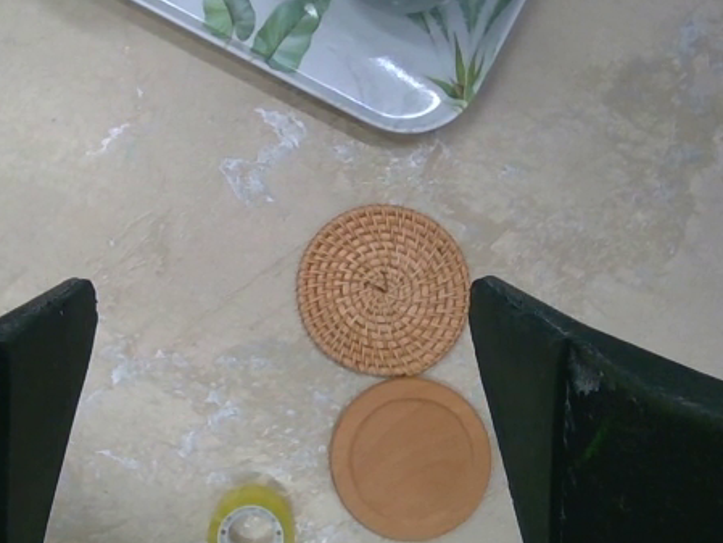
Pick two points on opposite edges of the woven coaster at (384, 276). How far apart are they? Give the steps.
Actual span: about 9.7 cm
Opposite edges: (382, 205), (382, 374)
Span in the image = 374 - 205 = 169 px
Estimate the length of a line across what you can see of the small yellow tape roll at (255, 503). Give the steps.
Actual span: about 4.7 cm
Opposite edges: (208, 534), (293, 534)
Span in the image = 293 - 208 = 85 px
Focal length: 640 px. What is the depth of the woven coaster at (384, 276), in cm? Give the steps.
Distance from the camera = focal length * actual span / span in the image = 640 * 9.7 / 169 = 36.7 cm
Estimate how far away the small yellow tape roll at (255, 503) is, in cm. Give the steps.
Distance from the camera = focal length * actual span / span in the image = 640 * 4.7 / 85 = 35.4 cm
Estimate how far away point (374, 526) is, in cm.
35.3
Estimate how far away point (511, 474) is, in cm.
12.4
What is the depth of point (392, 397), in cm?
35.7
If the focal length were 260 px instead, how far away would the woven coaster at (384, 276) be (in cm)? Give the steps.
Distance from the camera = focal length * actual span / span in the image = 260 * 9.7 / 169 = 14.9 cm
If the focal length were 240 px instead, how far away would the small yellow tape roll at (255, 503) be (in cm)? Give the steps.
Distance from the camera = focal length * actual span / span in the image = 240 * 4.7 / 85 = 13.3 cm
